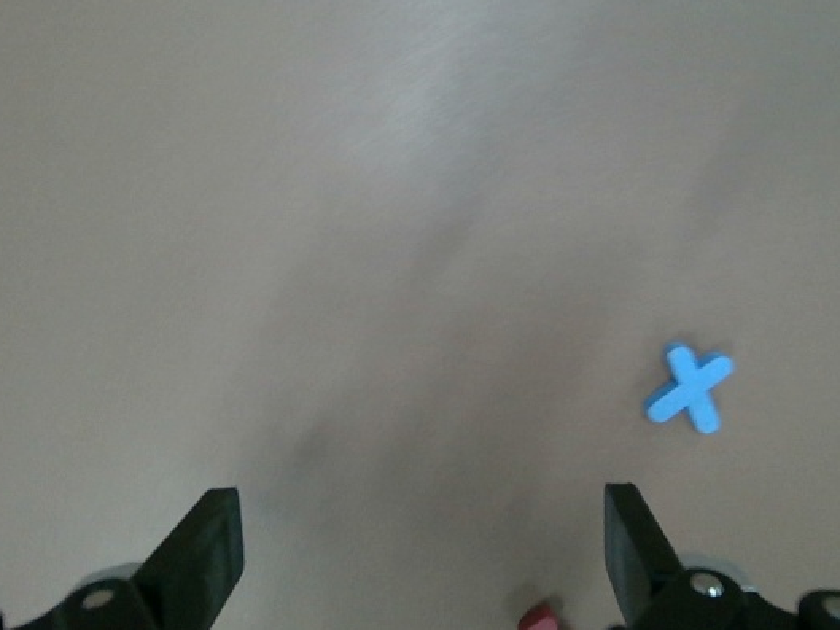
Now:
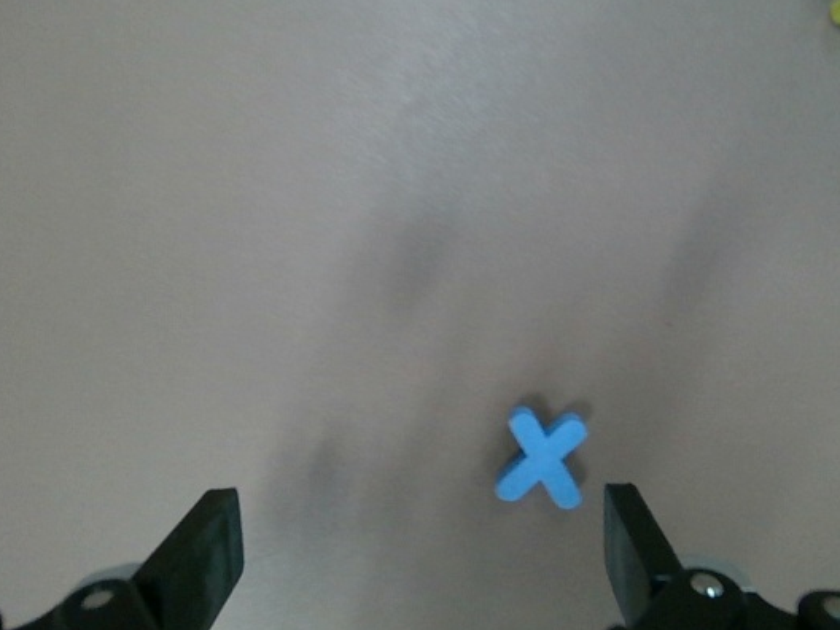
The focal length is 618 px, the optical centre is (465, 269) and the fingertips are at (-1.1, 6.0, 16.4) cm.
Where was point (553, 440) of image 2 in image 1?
[703, 372]
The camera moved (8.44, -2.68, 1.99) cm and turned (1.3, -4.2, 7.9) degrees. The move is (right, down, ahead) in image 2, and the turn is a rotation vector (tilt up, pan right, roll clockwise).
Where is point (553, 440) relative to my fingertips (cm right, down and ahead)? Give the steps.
Same point in image 1: (703, 372)
Lens distortion: small
Corrected for the turn = (703, 372) rotated by (-1.3, 4.2, -7.9) degrees = (771, 352)
Shift in x = 771 − 553 = 218 px
Pixels from centre = 771 − 465 = 306 px
Depth = (focal length × move right − pixels from centre × move ahead) ÷ shift = (618 × 8.44 − 306 × 1.99) ÷ 218 = (5215.92 − 608.94) ÷ 218 = 4606.98 ÷ 218 = 21.1 cm
Right of the camera = (x − centre x) × depth ÷ focal length = (553 − 465) × 21.1 ÷ 618 = 3.0 cm
Down from the camera = (y − centre y) × depth ÷ focal length = (440 − 269) × 21.1 ÷ 618 = 5.8 cm
From the fingertips = (right, down, depth) − fingertips = (3.0, 5.8, 21.1) − (-1.1, 6.0, 16.4) = (4.1, -0.2, 4.7) cm
Is that point where the fingertips would close? no
